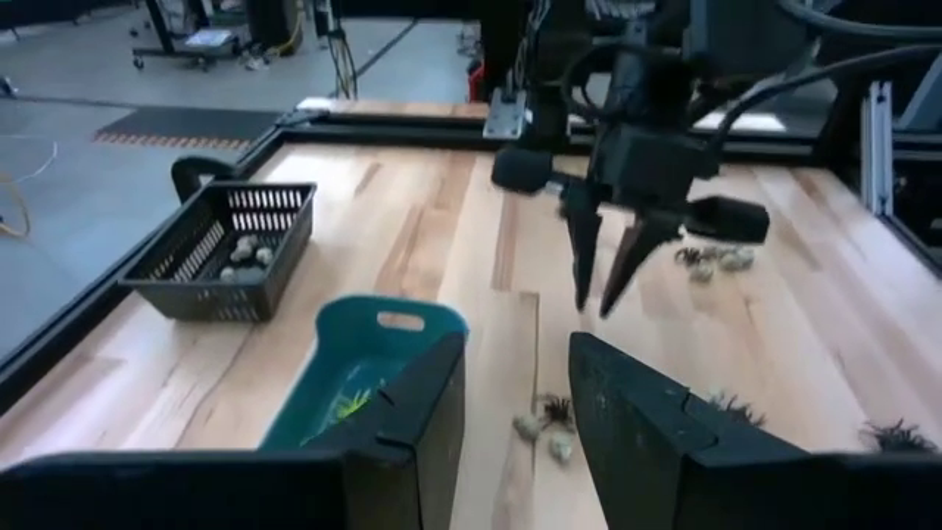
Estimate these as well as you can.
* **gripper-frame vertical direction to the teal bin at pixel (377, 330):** down
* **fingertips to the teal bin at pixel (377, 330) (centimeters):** 24.1
